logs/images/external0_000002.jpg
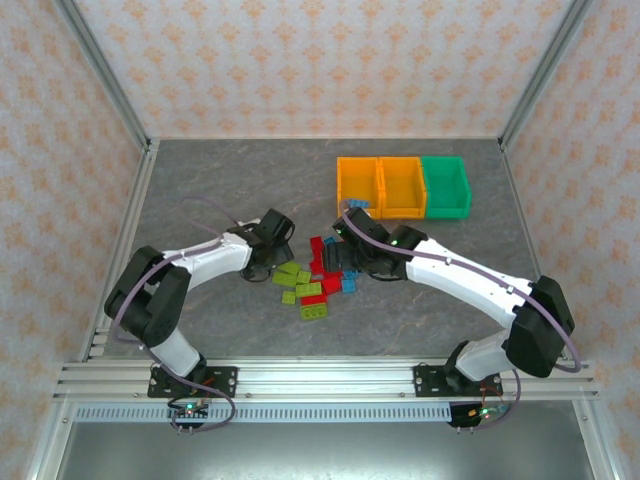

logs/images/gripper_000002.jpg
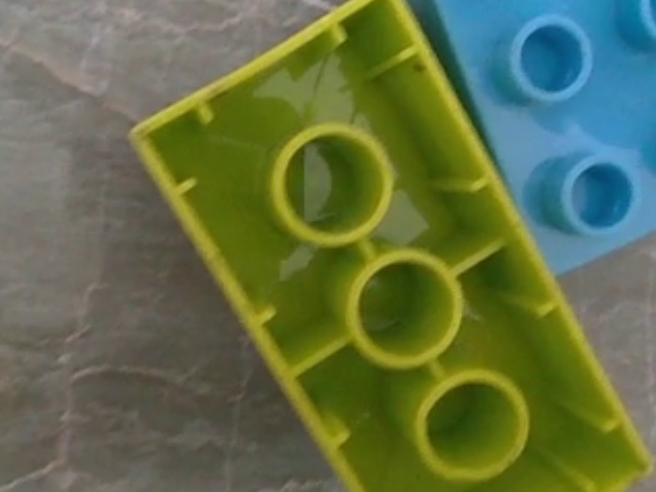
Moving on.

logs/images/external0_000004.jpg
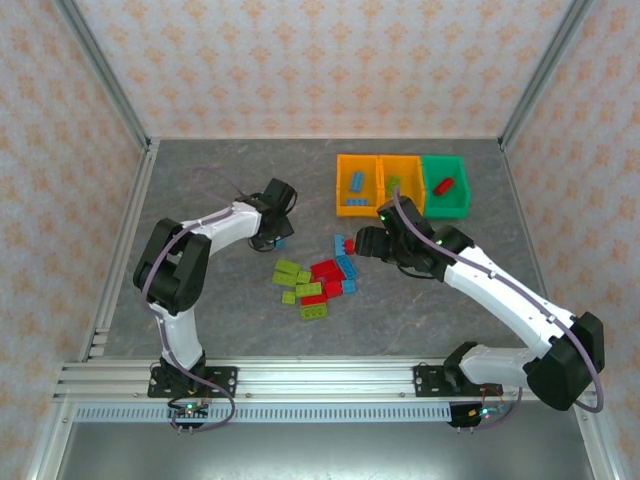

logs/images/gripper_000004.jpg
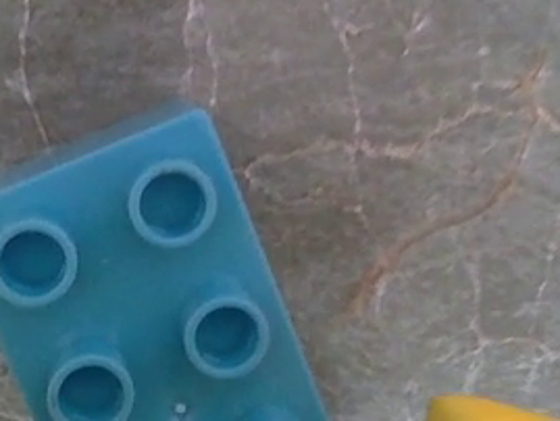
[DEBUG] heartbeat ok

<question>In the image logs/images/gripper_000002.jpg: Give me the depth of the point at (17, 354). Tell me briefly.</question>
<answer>Close to 0.104 metres.</answer>
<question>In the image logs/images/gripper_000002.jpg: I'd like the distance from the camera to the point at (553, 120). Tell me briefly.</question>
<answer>Approximately 0.094 metres.</answer>
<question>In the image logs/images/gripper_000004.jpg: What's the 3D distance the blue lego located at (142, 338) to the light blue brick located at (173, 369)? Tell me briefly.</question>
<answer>About 0.005 metres.</answer>
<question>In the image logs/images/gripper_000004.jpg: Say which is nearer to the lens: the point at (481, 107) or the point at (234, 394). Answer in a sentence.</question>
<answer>The point at (234, 394) is closer.</answer>
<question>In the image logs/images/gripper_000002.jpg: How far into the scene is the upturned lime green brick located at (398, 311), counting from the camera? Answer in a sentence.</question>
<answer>I'd say 0.101 metres.</answer>
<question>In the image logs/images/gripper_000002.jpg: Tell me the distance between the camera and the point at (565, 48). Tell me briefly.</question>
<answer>Somewhere near 0.091 metres.</answer>
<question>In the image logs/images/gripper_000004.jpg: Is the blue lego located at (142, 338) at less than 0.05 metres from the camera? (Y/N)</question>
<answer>N</answer>
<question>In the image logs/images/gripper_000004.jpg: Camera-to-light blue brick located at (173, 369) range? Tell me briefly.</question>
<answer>Estimated at 0.094 metres.</answer>
